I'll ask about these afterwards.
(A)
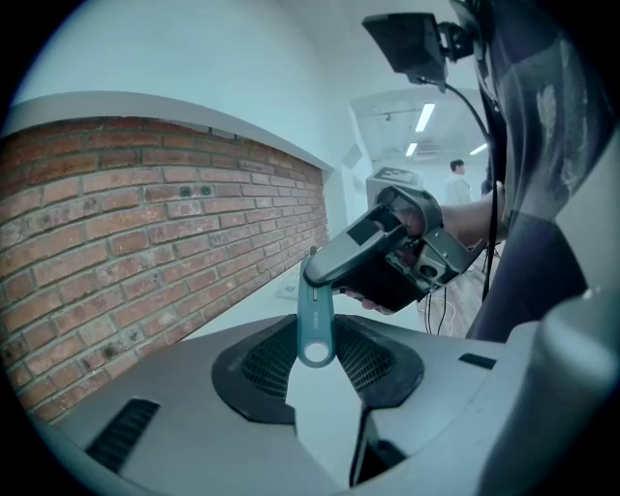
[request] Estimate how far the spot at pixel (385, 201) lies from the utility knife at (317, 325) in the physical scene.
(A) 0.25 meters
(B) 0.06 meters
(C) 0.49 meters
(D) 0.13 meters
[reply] D
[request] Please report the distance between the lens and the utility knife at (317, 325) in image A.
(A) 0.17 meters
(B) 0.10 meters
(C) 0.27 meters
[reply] B
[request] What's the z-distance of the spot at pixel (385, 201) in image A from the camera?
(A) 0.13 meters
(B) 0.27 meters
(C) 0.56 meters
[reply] A
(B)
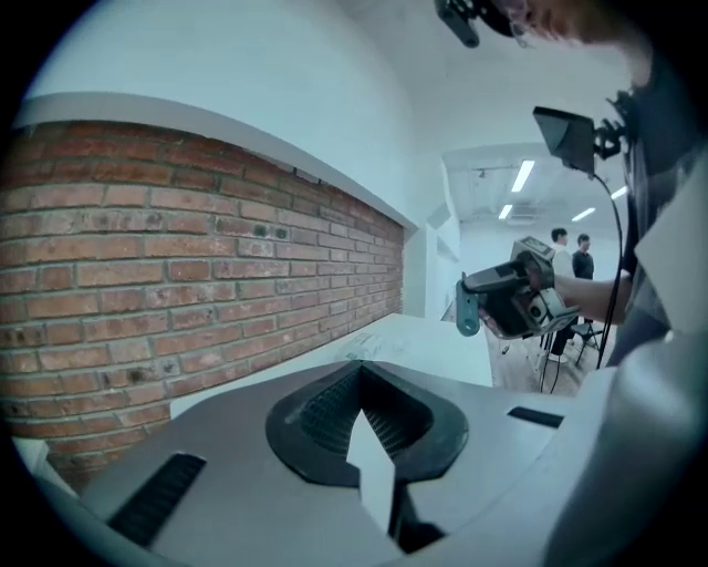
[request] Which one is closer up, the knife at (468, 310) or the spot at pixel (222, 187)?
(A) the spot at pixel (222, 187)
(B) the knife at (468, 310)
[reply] B
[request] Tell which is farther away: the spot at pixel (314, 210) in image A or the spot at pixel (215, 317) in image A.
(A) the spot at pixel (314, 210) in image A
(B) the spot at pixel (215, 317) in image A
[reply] A
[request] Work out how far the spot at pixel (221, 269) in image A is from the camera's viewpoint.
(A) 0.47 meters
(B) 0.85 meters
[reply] A
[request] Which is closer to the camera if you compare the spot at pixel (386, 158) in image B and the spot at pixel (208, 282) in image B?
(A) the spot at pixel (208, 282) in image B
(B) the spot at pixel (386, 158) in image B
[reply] A
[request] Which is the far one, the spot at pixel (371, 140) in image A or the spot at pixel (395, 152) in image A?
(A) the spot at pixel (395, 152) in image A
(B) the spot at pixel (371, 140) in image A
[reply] A
